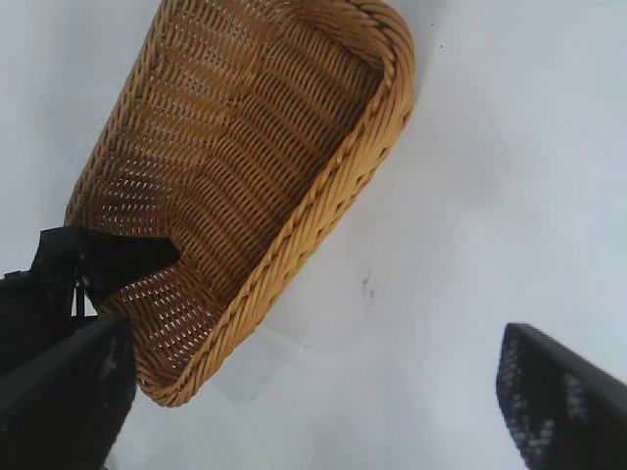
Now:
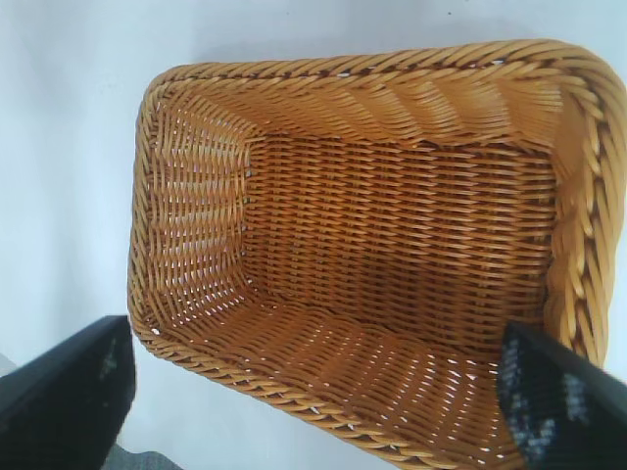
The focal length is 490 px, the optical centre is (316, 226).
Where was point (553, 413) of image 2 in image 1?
on the gripper
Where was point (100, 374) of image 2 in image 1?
on the gripper
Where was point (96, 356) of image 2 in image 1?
on the gripper
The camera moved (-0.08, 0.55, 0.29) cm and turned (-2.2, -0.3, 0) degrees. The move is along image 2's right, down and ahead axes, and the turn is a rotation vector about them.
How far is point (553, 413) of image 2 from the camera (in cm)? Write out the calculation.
Match in image 1: it moves with the camera, so can't triangulate
Depth by eye ≈ 9.7 cm
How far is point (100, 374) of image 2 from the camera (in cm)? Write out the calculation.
Match in image 1: it moves with the camera, so can't triangulate
Depth by eye ≈ 10.1 cm
